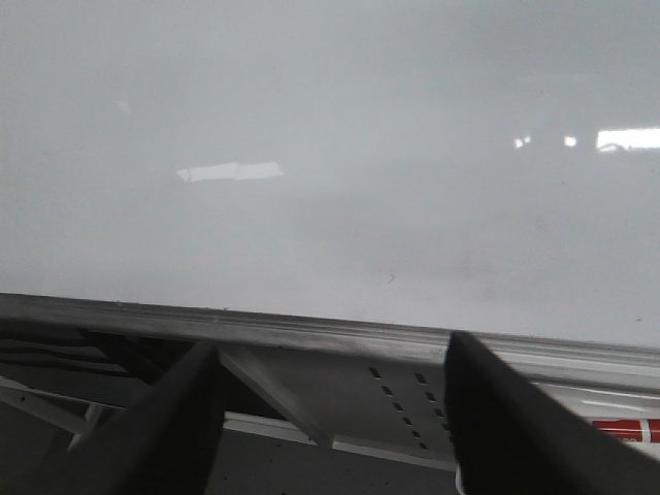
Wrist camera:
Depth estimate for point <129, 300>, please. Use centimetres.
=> roughly 33 cm
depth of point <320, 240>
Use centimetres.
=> roughly 26 cm
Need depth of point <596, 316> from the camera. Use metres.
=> roughly 0.22 m
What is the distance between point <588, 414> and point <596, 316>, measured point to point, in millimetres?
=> roughly 158 mm
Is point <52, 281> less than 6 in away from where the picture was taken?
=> no
